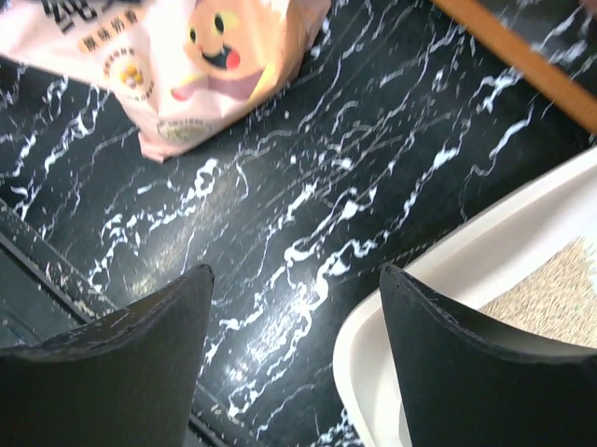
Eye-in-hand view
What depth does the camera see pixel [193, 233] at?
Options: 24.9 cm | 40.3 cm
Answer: 40.3 cm
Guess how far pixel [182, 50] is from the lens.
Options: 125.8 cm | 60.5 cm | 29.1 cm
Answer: 29.1 cm
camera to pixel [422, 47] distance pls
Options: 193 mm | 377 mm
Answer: 377 mm
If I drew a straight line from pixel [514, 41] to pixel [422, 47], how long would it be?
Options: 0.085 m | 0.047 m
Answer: 0.085 m
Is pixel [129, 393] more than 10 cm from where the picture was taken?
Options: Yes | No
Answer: No
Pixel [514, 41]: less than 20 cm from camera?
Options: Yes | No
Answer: No
